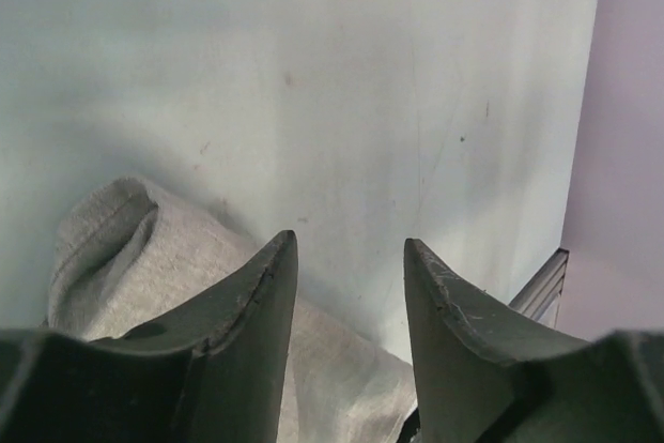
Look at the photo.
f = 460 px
What's the forward offset of the cloth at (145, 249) from the fingertips along the tool axis?

~0.006 m

Does the cloth lie left or right of the jaws?

left

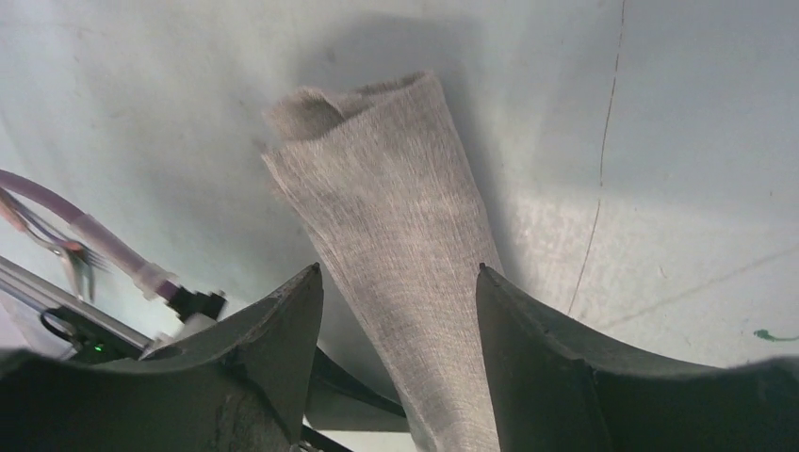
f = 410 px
What's the forward offset of the cloth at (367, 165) from the fingertips along the tool axis?

~0.035 m

Does the cloth lie left or right of the jaws?

left

